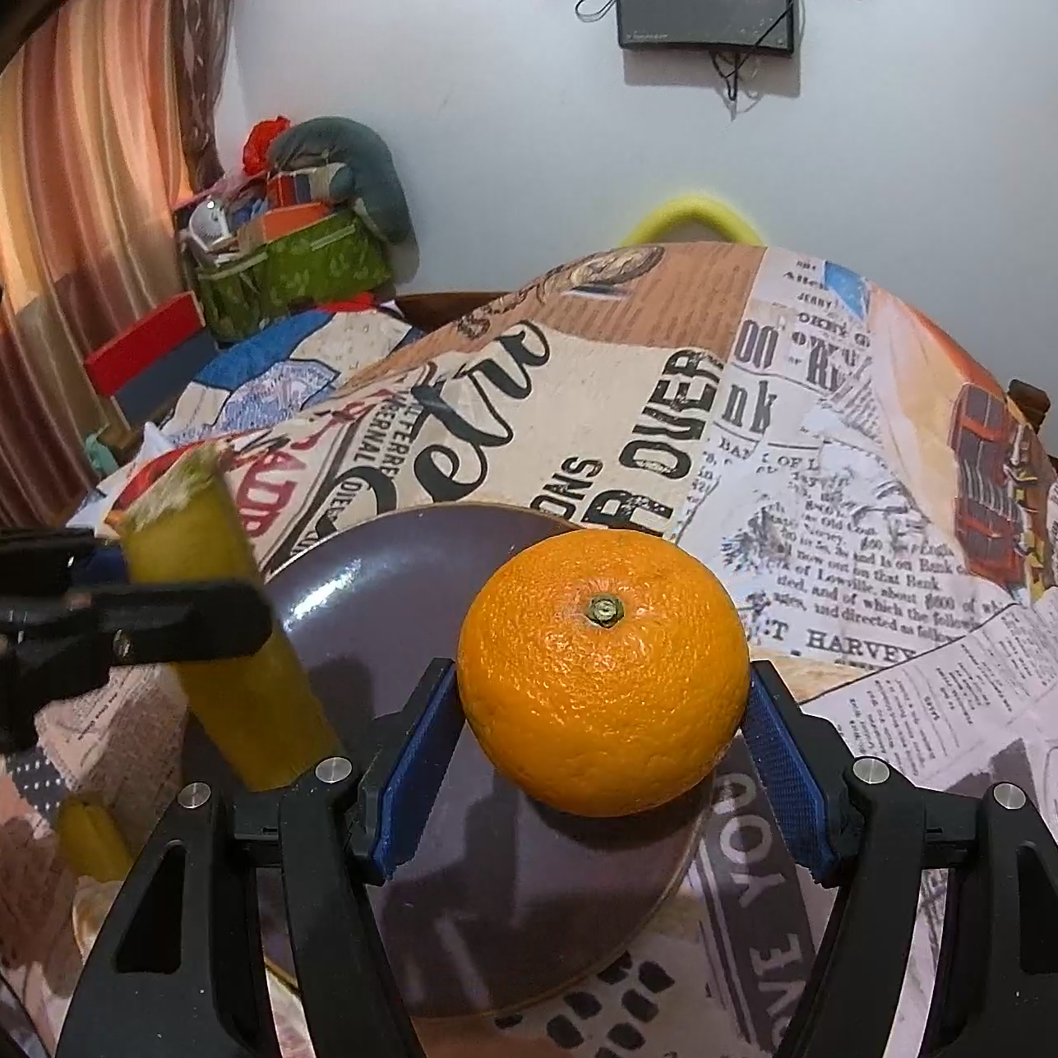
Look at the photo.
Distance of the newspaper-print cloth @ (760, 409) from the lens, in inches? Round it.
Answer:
The newspaper-print cloth @ (760, 409) sits about 12in away.
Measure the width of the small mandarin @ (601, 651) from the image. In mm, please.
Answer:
About 59mm, judging by the image.
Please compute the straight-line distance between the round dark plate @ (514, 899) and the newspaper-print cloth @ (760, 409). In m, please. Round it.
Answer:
That's roughly 0.30m.
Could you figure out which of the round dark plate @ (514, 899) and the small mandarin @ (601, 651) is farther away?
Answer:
The round dark plate is more distant.
